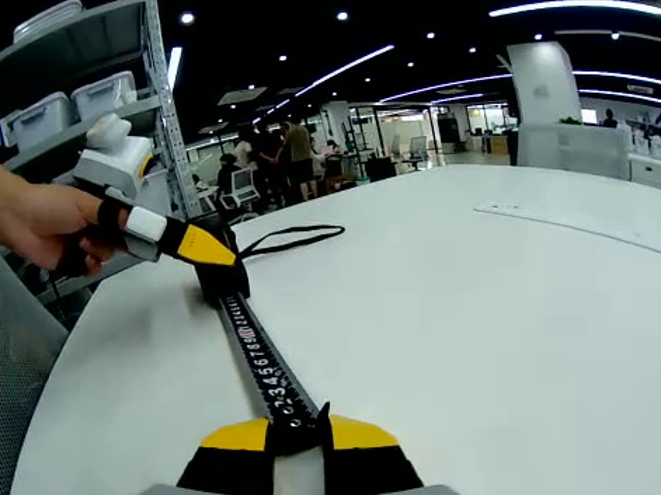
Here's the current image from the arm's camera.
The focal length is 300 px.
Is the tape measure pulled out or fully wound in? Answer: The tape measure is partly pulled out, with its strip showing.
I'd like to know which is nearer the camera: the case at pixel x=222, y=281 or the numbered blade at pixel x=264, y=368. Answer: the numbered blade
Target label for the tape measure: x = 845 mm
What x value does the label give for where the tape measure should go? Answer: The label gives an x value of 845 mm.
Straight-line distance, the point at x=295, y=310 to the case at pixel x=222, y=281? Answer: 7.5 centimeters
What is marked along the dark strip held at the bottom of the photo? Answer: It has pale numbers and measuring lines printed along it.
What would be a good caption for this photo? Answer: A tape measure being pulled out over a white table in a busy office.
